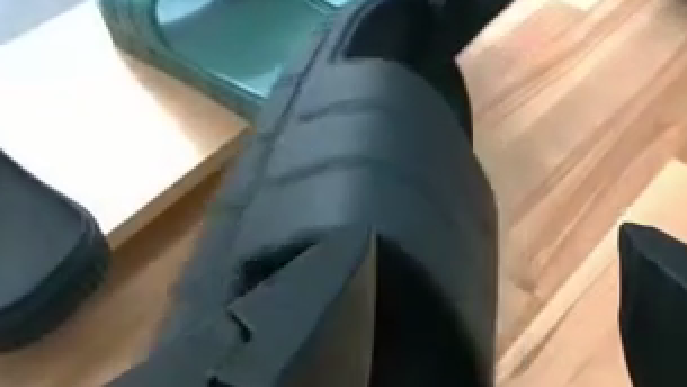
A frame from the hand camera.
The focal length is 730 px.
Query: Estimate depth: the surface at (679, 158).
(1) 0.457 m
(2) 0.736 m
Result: (1) 0.457 m
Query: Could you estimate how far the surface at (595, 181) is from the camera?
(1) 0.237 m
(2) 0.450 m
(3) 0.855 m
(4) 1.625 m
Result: (2) 0.450 m
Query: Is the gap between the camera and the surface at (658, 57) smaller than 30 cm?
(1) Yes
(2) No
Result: (2) No
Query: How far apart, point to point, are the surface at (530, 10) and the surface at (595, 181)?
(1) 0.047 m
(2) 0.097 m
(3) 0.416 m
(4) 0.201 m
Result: (4) 0.201 m
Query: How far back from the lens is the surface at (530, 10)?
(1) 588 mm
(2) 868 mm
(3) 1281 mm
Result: (1) 588 mm
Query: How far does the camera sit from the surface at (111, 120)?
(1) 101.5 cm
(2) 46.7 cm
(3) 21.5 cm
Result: (2) 46.7 cm
